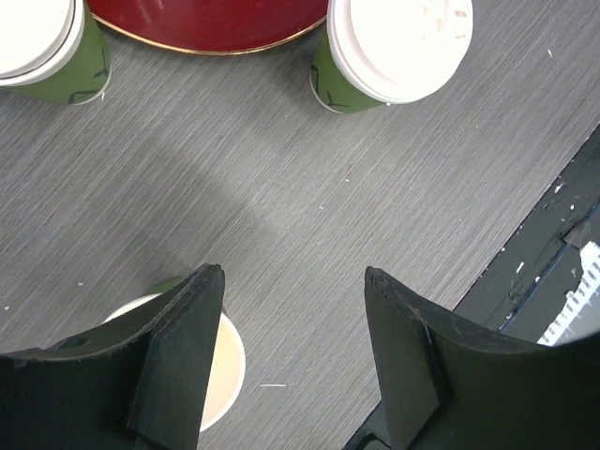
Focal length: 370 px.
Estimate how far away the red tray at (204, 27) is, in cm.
27.5
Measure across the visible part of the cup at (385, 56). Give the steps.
Physical size ≈ 10.3 cm
Opposite edges: (314, 56), (463, 56)
Size in the image = 463 - 314 = 149 px
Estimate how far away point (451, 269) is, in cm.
36.9
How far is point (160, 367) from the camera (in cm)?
8.2
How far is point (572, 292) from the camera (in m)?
0.400
